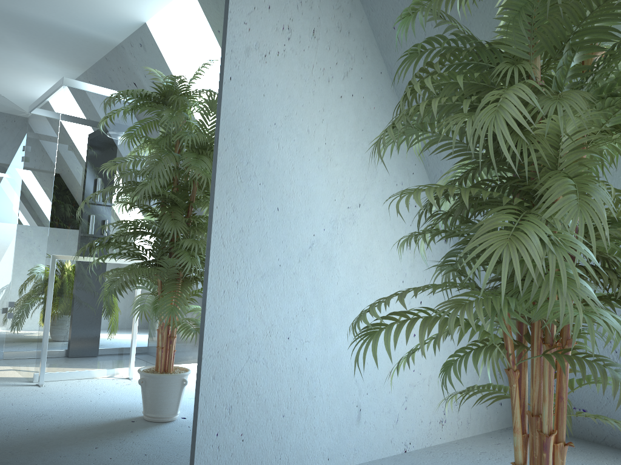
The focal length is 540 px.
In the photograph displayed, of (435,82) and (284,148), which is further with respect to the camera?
(284,148)

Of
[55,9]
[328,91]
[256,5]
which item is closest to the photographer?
[55,9]

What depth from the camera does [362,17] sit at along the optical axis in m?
2.48

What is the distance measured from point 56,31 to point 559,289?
1.57m

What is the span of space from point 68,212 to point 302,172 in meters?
0.93

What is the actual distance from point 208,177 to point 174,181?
14 cm

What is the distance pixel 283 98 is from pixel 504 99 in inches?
51.1

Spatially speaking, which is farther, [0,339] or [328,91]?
[328,91]

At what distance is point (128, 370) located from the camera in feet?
5.78

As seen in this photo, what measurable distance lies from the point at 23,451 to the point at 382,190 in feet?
5.72

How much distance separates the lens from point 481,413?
3.01 metres

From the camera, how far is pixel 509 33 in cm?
137

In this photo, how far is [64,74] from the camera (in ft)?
5.44

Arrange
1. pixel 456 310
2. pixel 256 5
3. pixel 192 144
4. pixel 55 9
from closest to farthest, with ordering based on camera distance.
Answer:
pixel 456 310 < pixel 55 9 < pixel 192 144 < pixel 256 5

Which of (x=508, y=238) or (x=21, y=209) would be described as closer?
(x=508, y=238)

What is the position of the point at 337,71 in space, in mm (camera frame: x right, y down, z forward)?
(119, -710, 2372)

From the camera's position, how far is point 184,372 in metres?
1.89

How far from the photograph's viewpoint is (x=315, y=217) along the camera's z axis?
2267mm

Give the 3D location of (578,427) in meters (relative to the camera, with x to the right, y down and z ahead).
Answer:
(1.49, 1.09, 2.99)

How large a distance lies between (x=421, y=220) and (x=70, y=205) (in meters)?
1.68

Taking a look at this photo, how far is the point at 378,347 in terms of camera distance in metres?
2.49

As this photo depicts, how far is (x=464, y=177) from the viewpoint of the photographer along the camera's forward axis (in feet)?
4.90

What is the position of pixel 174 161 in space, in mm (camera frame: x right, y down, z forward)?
(-476, -249, 1882)
